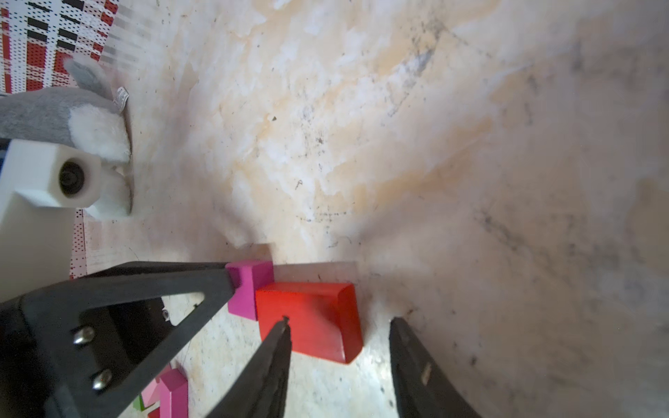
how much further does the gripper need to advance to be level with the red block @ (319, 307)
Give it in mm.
15 millimeters
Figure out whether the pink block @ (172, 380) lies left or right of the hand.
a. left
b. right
a
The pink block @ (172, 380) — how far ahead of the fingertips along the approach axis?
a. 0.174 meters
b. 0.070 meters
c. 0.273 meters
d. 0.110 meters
b
